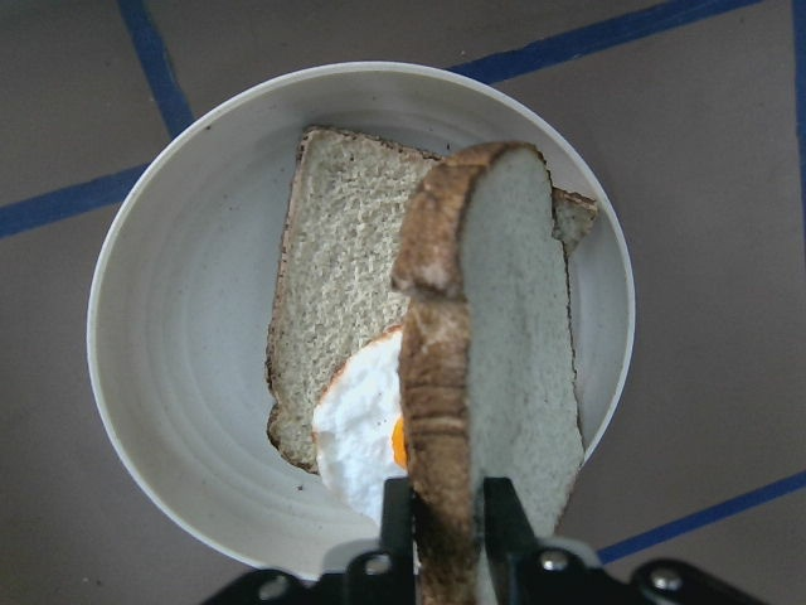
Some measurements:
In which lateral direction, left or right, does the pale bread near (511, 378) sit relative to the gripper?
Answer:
Right.
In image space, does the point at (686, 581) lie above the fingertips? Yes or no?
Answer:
No.
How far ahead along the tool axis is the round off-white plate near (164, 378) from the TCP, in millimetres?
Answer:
About 61 millimetres.
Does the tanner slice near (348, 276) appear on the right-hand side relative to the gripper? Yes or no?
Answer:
No.
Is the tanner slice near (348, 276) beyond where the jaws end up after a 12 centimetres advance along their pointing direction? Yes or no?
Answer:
No.
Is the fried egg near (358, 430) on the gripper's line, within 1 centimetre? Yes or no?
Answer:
No.
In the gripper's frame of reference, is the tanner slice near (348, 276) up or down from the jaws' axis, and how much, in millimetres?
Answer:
Up 61 millimetres.
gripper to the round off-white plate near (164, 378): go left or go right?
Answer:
Left.
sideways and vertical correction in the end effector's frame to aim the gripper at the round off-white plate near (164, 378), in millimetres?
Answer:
Left 102 millimetres; up 23 millimetres.
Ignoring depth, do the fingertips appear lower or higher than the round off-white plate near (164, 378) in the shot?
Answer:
Lower.
